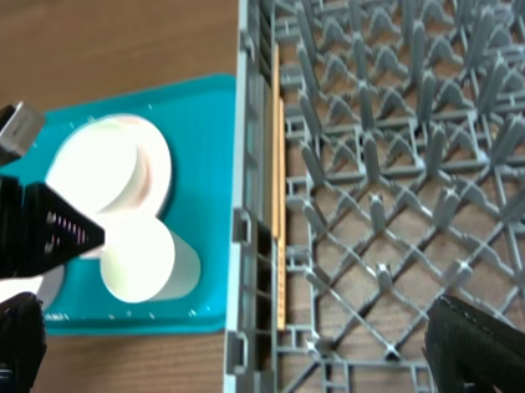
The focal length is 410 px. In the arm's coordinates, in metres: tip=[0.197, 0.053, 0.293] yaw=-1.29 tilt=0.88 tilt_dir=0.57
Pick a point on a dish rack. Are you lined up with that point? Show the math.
Dish rack: pixel (452, 50)
Where the gripper would land if it went straight down: (344, 334)
Gap right in the picture ≈ 0.138 m
Gap up in the picture ≈ 0.276 m
Picture right, in the arm's axes = (cos(yaw), sin(yaw)) = (cos(-1.29), sin(-1.29)) = (0.277, -0.961)
Picture up, in the arm's axes = (-sin(yaw), cos(yaw)) = (0.961, 0.277)
Move = gap right × picture right + gap up × picture up = 0.138 × (0.277, -0.961) + 0.276 × (0.961, 0.277) = (0.303, -0.056) m
New position = tip + move = (0.197, 0.053) + (0.303, -0.056) = (0.500, -0.003) m
Distance to move = √(0.303² + (-0.056)²) = 0.308 m
Lined up (within 0.02 m)? 0.308 ≥ 0.02, so no
